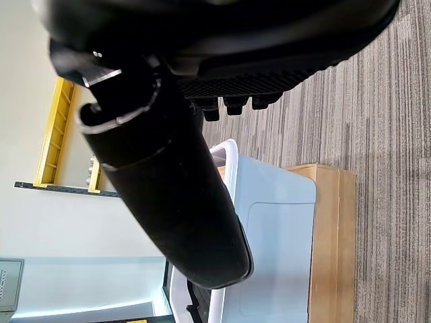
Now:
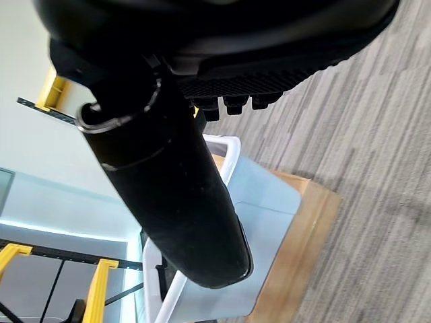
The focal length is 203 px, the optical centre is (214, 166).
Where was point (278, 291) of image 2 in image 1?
[328, 294]
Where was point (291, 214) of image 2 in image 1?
[311, 203]
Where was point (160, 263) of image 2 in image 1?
[190, 302]
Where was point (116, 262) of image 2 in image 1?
[144, 321]
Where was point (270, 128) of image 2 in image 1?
[261, 136]
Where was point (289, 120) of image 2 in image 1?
[276, 122]
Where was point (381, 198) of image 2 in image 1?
[394, 159]
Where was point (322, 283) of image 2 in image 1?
[372, 270]
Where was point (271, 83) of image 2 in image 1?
on the gripper
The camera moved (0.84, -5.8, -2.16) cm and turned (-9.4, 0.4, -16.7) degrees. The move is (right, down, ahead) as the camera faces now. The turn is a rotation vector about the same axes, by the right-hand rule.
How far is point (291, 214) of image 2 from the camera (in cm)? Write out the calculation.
In image 1: (311, 203)
Lens distortion: small
Without the rotation = (311, 203) rotated by (9.4, -0.4, 16.7) degrees = (297, 195)
Parallax in y = 195 - 214 = -19 px
Pixels from centre = 195 - 166 = 29 px
Depth = (focal length * move down - pixels from centre * move ahead) / parallax = (203 * (-5.8) - 29 * (-2.16)) / (-19) = (-1177.4 - (-62.64)) / (-19) = -1114.76 / (-19) = 58.7 cm
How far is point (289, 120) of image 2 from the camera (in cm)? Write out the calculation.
In image 1: (276, 122)
Lens distortion: small
Without the rotation = (276, 122) rotated by (9.4, -0.4, 16.7) degrees = (292, 107)
Parallax in y = 107 - 120 = -13 px
Pixels from centre = 107 - 166 = -59 px
Depth = (focal length * move down - pixels from centre * move ahead) / parallax = (203 * (-5.8) - (-59) * (-2.16)) / (-13) = (-1177.4 - 127.44) / (-13) = -1304.84 / (-13) = 100.4 cm
